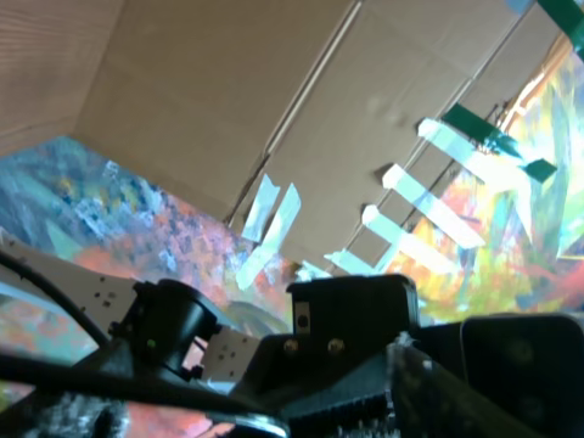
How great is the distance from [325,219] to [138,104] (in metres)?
0.540

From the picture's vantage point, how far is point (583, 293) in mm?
1154

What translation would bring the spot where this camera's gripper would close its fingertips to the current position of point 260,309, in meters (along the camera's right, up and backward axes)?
(-0.085, -0.231, -1.057)

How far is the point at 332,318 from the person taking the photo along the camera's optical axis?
190 mm

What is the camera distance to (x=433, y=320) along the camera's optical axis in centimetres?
118.1

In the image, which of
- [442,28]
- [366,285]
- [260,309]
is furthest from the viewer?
[260,309]

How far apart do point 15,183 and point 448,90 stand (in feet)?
3.554

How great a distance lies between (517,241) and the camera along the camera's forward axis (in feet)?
3.559

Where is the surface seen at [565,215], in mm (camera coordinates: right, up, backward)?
(703, 8, -1060)

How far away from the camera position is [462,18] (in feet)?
2.830

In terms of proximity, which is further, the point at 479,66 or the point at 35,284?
the point at 479,66

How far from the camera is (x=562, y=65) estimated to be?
0.910 meters

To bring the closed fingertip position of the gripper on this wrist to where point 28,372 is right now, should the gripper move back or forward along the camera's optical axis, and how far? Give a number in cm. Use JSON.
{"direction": "back", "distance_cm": 3.0}

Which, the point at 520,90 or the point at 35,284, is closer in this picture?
the point at 35,284

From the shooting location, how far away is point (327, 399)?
5.13 inches

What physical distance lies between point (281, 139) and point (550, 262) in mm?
805

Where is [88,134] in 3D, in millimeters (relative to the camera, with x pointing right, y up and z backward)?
(-494, 205, -924)

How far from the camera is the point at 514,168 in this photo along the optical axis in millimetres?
1003

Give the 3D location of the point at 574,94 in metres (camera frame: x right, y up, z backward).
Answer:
(0.643, 0.284, -0.937)

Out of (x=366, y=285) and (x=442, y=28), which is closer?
(x=366, y=285)

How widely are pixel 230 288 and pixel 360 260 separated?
372 mm

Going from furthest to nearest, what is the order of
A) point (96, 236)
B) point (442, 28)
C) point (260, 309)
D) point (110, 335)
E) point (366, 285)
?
point (260, 309) > point (96, 236) > point (442, 28) > point (110, 335) > point (366, 285)

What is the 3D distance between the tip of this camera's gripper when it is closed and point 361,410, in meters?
0.064

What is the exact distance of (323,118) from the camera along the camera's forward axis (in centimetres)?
93.7

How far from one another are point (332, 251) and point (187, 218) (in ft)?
1.300

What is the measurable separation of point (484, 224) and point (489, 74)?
37.5 centimetres

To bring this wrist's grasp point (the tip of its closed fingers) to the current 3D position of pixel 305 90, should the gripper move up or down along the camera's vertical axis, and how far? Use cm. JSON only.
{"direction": "up", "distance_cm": 32.8}
